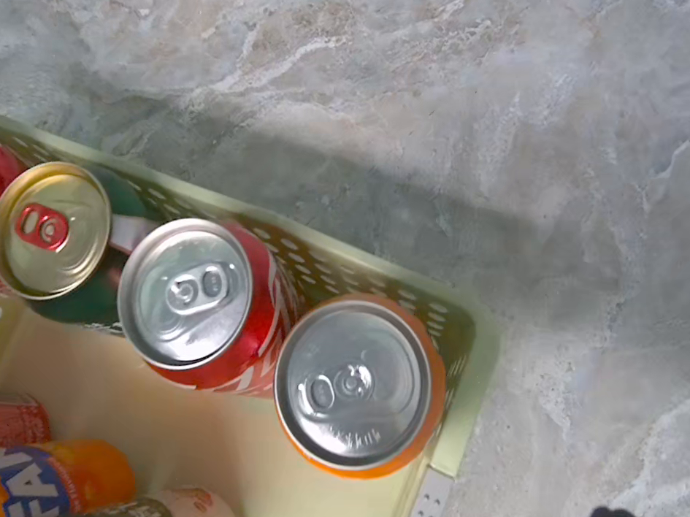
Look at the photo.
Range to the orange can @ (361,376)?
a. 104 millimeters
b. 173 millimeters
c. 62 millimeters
b. 173 millimeters
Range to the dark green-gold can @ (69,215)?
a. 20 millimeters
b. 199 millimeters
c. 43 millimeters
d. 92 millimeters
b. 199 millimeters
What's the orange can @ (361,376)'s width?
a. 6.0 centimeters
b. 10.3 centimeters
a. 6.0 centimeters
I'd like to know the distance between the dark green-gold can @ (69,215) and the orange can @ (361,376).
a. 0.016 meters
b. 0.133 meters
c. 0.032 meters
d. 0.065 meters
b. 0.133 meters
